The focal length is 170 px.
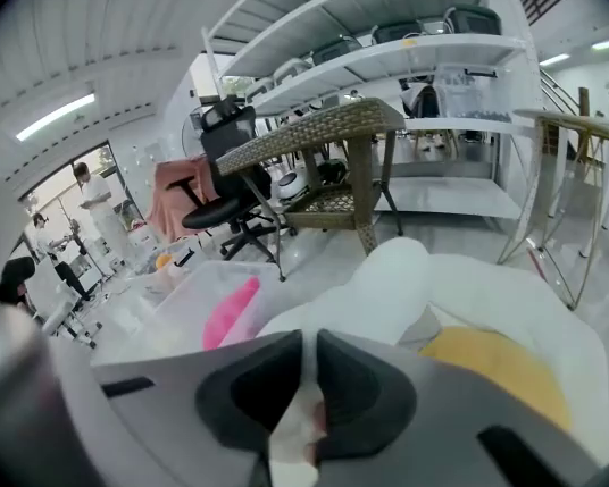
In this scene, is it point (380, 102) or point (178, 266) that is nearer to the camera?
point (380, 102)

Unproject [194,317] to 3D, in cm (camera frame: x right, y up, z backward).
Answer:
(-46.3, -30.7, -62.1)

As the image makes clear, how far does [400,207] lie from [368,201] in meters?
0.611

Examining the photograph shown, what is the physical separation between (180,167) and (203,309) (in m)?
1.081

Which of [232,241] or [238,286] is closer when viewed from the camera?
[238,286]

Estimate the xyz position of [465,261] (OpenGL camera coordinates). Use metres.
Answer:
(0.464, -0.051, -0.381)

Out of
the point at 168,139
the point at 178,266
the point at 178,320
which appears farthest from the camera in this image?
the point at 168,139

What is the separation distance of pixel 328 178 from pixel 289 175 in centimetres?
37.7

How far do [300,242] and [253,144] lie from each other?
872mm

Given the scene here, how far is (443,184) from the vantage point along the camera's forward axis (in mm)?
1038

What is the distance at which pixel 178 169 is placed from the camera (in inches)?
42.66

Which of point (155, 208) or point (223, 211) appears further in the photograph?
point (155, 208)

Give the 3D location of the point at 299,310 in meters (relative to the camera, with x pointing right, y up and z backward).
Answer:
(-0.016, -0.198, -0.484)

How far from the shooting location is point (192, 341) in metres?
0.550

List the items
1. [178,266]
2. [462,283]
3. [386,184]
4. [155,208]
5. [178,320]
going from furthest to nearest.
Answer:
[155,208] → [178,266] → [386,184] → [178,320] → [462,283]

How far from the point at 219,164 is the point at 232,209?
0.942 ft

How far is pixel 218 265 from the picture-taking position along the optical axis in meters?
0.700

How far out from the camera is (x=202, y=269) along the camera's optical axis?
71.9 cm

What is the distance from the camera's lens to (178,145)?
132.56 inches

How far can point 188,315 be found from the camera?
606mm

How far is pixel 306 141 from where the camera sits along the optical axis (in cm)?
37.5

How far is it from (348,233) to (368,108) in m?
0.963

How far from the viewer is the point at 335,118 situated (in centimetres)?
30.9
